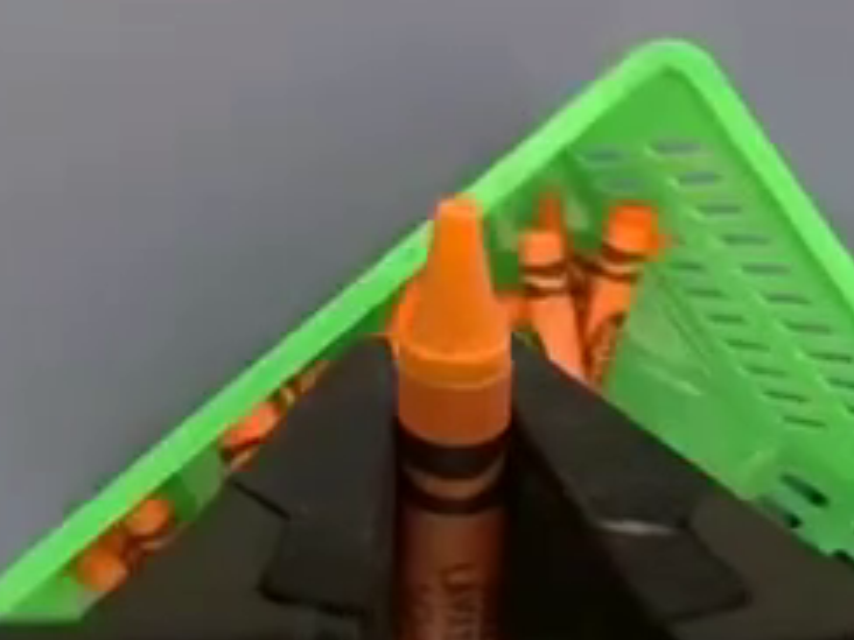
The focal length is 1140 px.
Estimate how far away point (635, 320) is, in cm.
23.8
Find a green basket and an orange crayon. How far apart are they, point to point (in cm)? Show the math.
Green basket: pixel (775, 379), depth ≈ 22.6 cm
Orange crayon: pixel (635, 236), depth ≈ 21.6 cm
Gap across the image ≈ 4.2 cm
Depth gap = 22.6 − 21.6 = 1.0 cm
Distance = √(gap across the image² + depth gap²) = √(4.2² + 1.0²) = 4.3 cm
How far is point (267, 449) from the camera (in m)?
0.08
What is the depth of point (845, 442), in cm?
22.2
